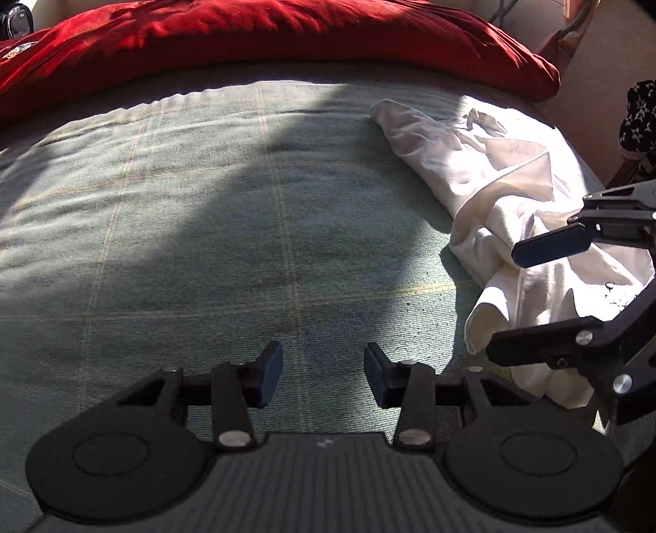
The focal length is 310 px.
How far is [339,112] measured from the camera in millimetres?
350

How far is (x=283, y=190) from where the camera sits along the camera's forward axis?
0.866ft

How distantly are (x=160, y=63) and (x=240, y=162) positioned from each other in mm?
311

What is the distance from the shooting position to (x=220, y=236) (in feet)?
0.756

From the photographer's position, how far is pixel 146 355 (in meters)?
0.175

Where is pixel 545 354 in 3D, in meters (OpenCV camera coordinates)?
(0.093, 0.033, 0.102)

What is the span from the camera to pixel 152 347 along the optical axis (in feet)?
0.585

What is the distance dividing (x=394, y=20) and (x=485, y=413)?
0.628m

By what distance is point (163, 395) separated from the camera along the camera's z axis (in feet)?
0.239

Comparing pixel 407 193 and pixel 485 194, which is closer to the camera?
pixel 485 194

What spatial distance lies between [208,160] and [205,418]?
0.238 meters

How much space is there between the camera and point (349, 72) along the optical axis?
1.412ft

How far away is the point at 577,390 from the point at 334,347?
0.192 m

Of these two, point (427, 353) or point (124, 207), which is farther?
point (124, 207)

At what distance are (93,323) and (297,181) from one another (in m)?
0.213

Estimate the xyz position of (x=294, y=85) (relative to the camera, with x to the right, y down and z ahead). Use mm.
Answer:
(-45, -277, 381)

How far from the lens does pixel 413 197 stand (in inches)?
11.12

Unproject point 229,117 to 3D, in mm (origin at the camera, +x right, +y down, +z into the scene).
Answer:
(-115, -192, 322)

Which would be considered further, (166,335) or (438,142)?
(438,142)

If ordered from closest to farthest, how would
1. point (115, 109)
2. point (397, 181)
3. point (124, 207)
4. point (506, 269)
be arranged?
point (506, 269) → point (124, 207) → point (397, 181) → point (115, 109)

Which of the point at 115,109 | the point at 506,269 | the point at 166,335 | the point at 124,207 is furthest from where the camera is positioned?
the point at 115,109

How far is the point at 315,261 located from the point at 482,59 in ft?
2.125

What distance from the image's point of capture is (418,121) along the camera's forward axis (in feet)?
1.013
